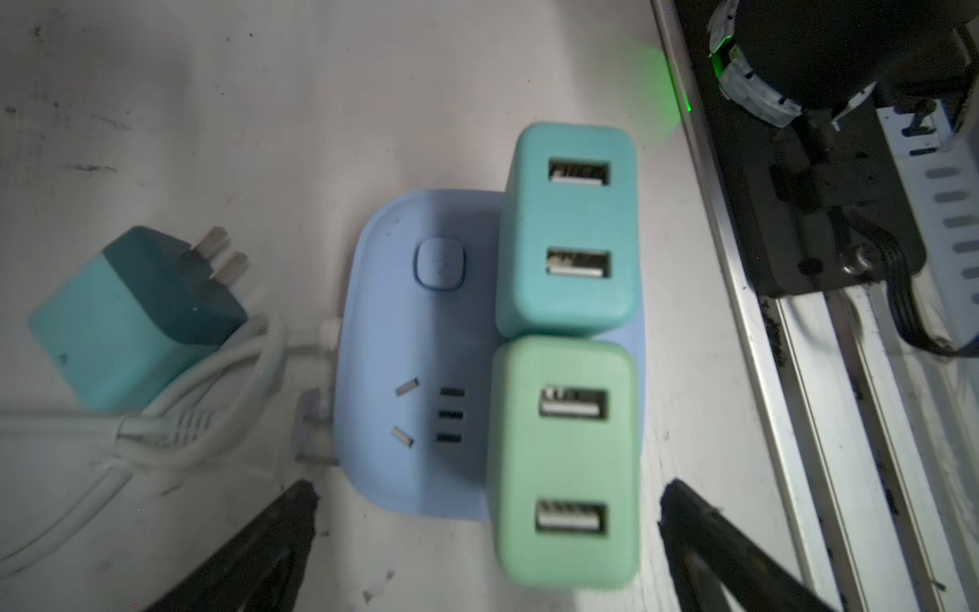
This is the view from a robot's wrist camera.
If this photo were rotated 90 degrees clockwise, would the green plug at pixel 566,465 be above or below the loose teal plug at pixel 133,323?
below
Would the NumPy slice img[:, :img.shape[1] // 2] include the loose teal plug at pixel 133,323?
yes
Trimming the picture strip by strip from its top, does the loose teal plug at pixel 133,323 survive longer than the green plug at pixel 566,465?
no
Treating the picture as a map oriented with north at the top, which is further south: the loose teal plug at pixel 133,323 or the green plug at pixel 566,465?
the green plug
